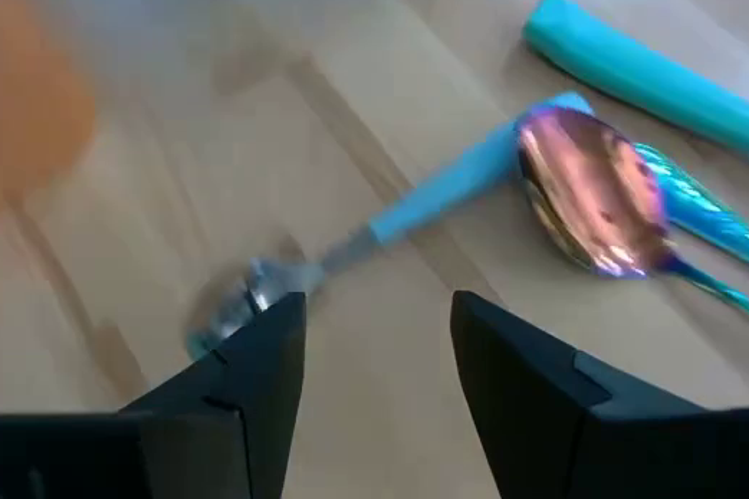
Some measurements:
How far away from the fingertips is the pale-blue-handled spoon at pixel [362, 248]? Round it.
~6 cm.
